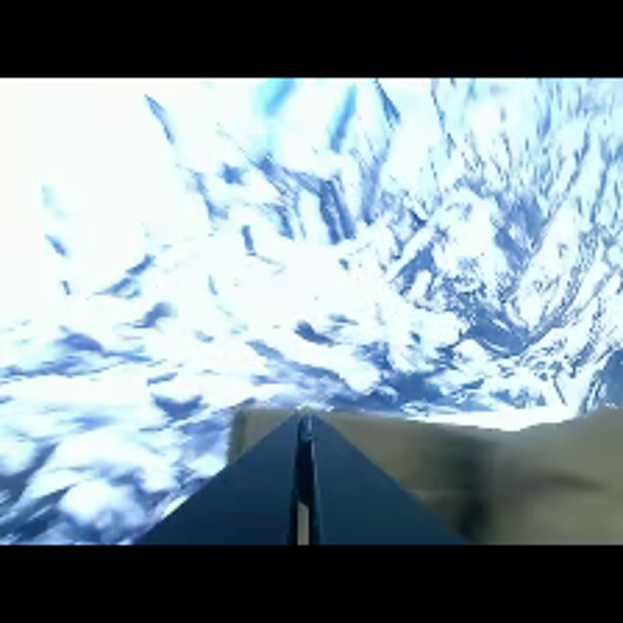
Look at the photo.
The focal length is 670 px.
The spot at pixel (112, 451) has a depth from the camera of 0.381 m.
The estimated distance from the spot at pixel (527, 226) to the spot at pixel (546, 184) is 0.039 m.
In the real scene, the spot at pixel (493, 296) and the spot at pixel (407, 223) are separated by 0.094 m, point to point.
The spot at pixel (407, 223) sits 0.468 m from the camera.
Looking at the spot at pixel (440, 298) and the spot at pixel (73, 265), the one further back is the spot at pixel (440, 298).
